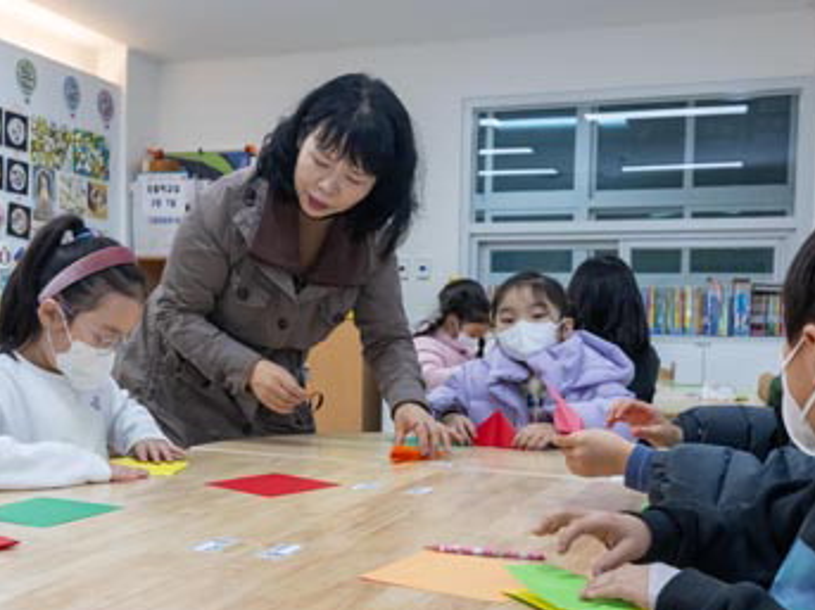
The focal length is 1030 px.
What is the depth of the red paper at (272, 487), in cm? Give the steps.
Endpoints: (211, 485), (335, 485)
True span ≈ 19.8 cm
Span in the image = 335 − 211 = 124 px
Depth = focal length × true span / span in the image = 1030 × 19.8 / 124 = 164.5 cm
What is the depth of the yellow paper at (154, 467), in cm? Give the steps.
Endpoints: (112, 463), (187, 466)
True span ≈ 13.3 cm
Span in the image = √((187 − 112)² + (466 − 463)²) = 75 px
Depth = focal length × true span / span in the image = 1030 × 13.3 / 75 = 182.7 cm
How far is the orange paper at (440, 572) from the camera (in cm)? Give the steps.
Endpoints: (369, 571), (517, 588)
True span ≈ 15.4 cm
Span in the image = √((517 − 369)² + (588 − 571)²) = 149 px
Depth = focal length × true span / span in the image = 1030 × 15.4 / 149 = 106.5 cm
